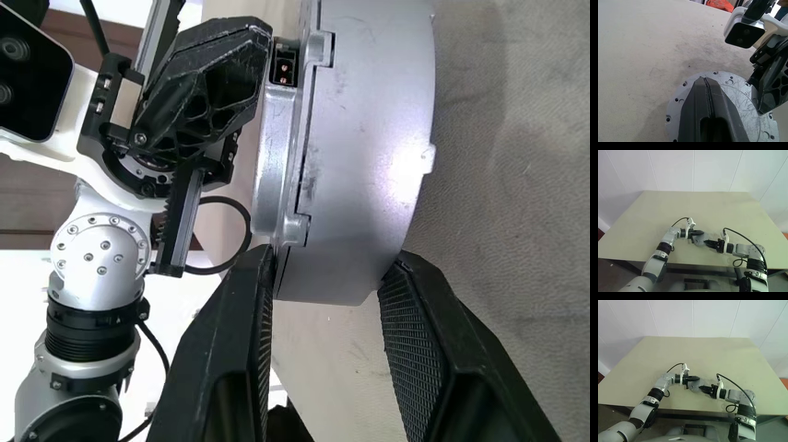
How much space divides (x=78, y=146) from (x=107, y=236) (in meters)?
0.070

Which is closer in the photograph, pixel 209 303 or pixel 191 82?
pixel 209 303

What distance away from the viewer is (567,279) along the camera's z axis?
0.067 m

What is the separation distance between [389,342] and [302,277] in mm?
25

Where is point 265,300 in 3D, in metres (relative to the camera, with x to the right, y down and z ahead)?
(-0.005, 0.016, 0.072)

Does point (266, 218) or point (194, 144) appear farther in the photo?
point (194, 144)

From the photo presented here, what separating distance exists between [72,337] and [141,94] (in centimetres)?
14.7

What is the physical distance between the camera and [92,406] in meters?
0.206

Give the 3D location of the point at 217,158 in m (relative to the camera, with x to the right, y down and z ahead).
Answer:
(-0.030, -0.027, 0.152)

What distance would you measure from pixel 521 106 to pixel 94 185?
0.487ft

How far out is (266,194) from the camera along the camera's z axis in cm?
7.9

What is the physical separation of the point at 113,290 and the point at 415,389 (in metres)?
0.179

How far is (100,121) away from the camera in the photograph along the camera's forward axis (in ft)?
0.413

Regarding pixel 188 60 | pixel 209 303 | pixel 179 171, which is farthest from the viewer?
pixel 179 171

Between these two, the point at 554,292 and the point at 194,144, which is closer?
the point at 554,292

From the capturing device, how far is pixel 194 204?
156 mm

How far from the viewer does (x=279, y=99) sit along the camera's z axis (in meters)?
0.072

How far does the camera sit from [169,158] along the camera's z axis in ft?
0.436

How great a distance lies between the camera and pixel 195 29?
0.326 ft

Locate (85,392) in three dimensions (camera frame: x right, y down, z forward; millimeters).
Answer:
(-116, 97, 205)

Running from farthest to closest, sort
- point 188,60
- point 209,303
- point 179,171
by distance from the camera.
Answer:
point 179,171
point 188,60
point 209,303

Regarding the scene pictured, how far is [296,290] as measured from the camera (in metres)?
0.088
